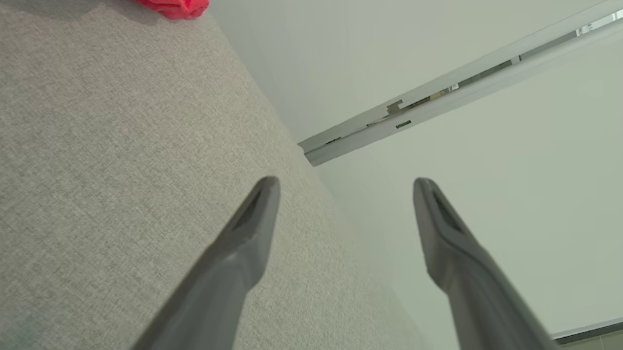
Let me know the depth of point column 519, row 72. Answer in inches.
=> About 24.6in.
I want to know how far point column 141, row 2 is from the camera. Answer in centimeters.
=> Roughly 27.2cm.
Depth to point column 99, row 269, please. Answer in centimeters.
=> Roughly 17.4cm.
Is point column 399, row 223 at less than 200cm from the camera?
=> Yes
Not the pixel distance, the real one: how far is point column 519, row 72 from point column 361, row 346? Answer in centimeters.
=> Roughly 59.5cm in a straight line.
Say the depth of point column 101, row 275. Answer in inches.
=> About 6.9in.
